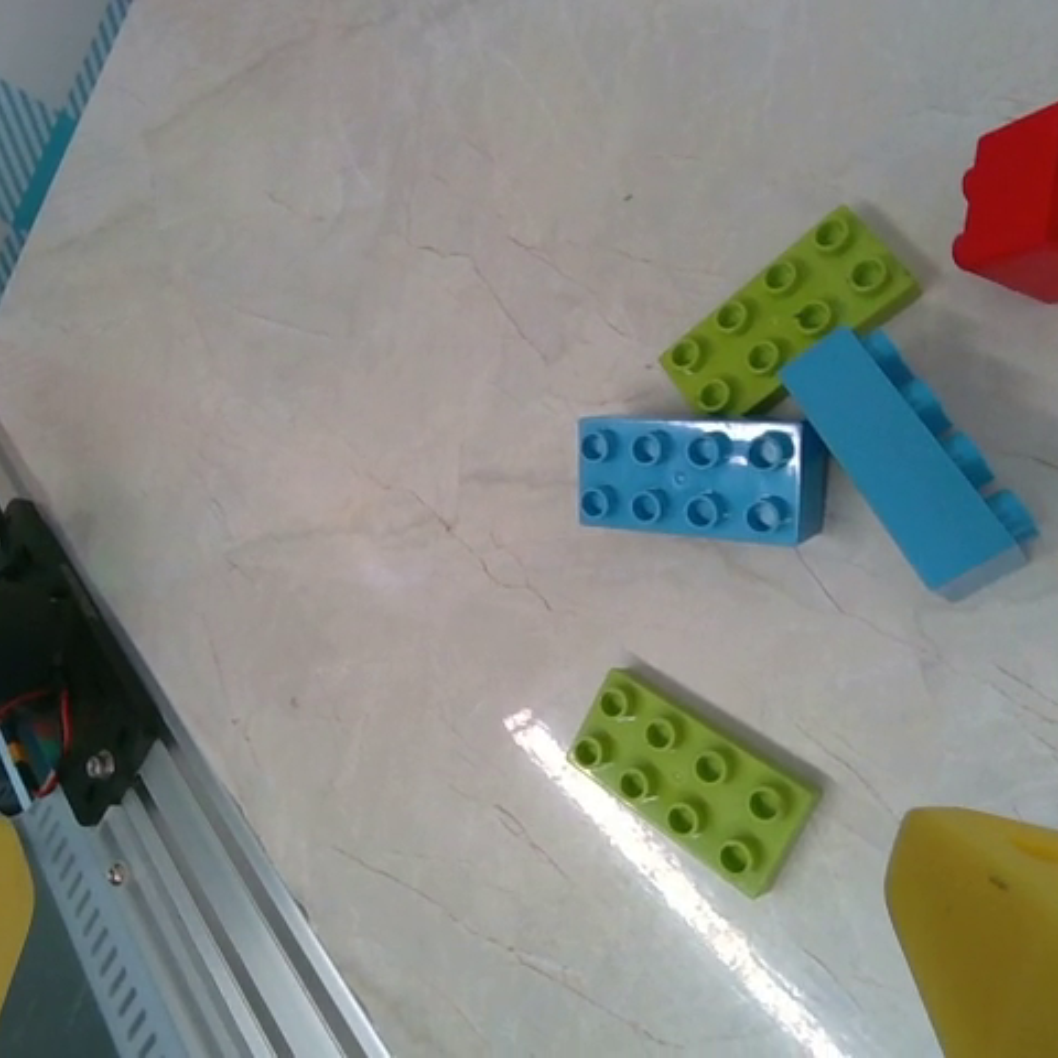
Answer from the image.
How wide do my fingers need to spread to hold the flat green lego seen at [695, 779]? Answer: 0.03 meters
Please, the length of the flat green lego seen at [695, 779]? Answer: 0.06 meters
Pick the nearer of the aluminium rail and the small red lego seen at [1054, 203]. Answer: The small red lego
